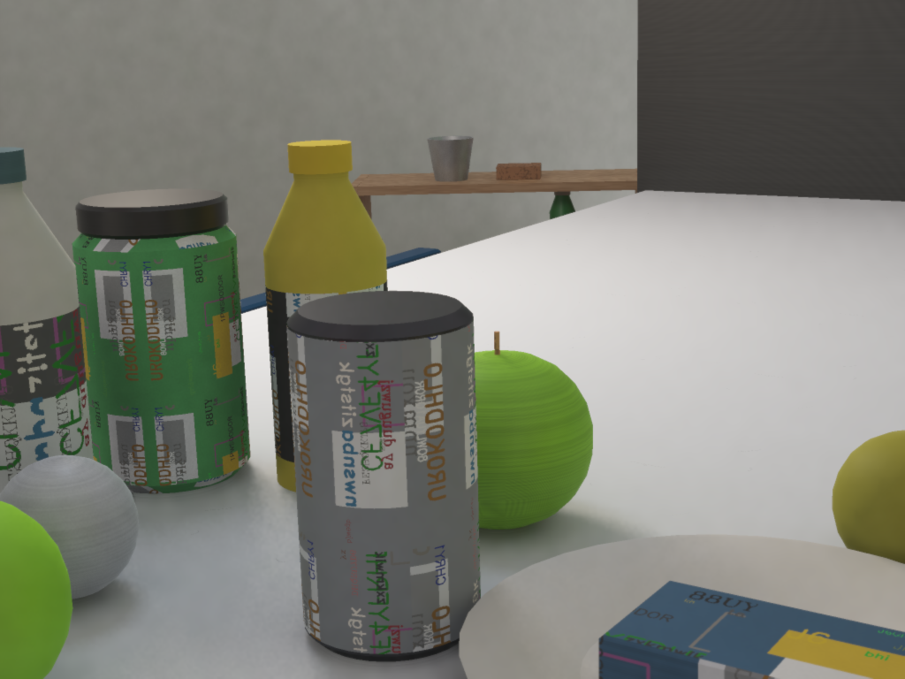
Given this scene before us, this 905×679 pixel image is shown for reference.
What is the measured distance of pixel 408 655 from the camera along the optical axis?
0.480 meters

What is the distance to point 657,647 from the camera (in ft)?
0.993

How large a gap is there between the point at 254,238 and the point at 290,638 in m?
4.059

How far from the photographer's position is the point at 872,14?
1539mm

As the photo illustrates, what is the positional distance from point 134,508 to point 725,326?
544 mm

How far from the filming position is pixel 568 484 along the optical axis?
582 mm

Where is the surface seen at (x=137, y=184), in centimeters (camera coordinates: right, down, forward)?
(-96.3, -47.4, 418.3)

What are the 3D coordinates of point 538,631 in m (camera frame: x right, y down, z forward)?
(0.030, 0.102, 0.479)

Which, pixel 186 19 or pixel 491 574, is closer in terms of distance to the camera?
pixel 491 574

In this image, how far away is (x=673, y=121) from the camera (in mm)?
1688

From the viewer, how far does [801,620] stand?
0.314 metres

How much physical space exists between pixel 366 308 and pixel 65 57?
12.270ft

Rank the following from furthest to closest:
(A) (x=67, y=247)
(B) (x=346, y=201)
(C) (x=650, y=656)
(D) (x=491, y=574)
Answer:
(A) (x=67, y=247)
(B) (x=346, y=201)
(D) (x=491, y=574)
(C) (x=650, y=656)

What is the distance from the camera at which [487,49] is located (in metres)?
5.047

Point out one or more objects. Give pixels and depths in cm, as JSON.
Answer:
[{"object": "ball", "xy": [79, 516], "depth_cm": 51.8}, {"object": "jar", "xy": [163, 338], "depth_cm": 64.0}]

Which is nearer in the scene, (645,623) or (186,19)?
(645,623)

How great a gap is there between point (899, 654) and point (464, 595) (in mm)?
214

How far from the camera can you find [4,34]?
3.838 m
